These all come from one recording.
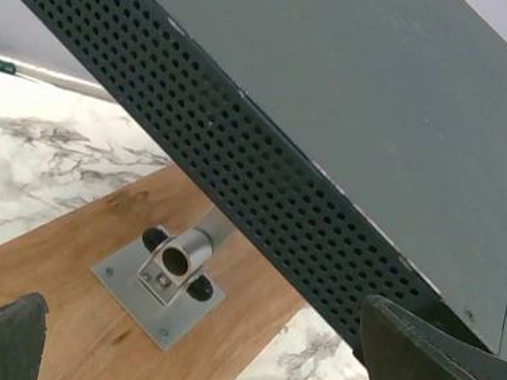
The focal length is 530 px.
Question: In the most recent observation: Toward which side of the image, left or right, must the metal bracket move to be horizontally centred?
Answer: right

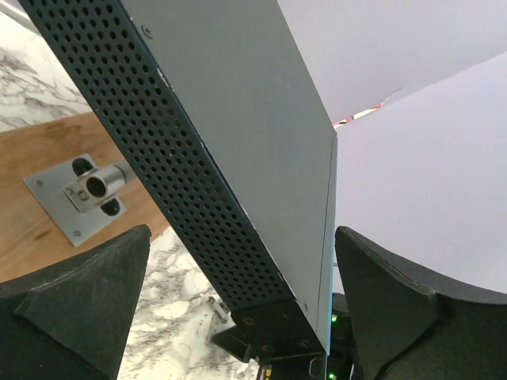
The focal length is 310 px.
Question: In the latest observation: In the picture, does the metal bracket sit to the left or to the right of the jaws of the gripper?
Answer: left

